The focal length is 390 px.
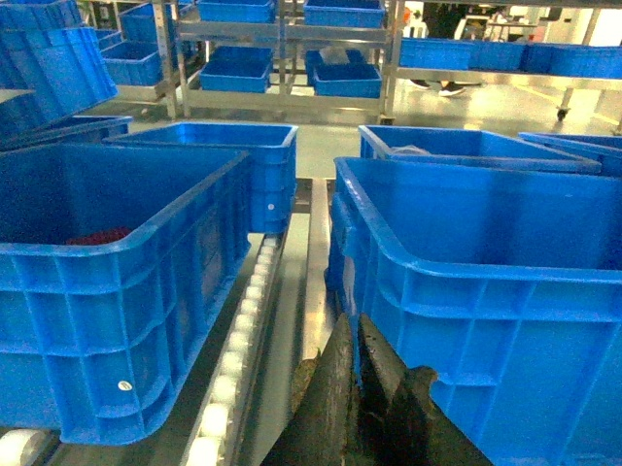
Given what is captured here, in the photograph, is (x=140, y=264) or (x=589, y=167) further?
(x=589, y=167)

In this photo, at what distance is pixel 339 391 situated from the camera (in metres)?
0.073

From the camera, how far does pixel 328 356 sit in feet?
0.272

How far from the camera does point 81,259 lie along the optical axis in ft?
0.750

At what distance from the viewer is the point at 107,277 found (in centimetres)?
23.7

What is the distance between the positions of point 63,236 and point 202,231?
357 mm

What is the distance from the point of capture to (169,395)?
1.032 feet

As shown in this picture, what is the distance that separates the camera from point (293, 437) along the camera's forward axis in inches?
2.52

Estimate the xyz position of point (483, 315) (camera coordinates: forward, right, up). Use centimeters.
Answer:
(21.4, 8.9, -4.0)

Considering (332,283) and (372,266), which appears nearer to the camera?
(372,266)

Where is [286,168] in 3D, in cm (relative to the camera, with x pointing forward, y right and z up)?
(71.5, -6.2, 13.4)

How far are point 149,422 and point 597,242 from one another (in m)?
0.606

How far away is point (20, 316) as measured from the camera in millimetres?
246

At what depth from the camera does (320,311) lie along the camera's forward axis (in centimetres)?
49.5

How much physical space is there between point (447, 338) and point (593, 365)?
9.7 cm

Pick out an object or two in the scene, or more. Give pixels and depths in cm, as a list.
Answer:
- roller rail (244, 321): 46.7 cm

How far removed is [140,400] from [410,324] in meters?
0.201

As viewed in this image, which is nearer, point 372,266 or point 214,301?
point 372,266
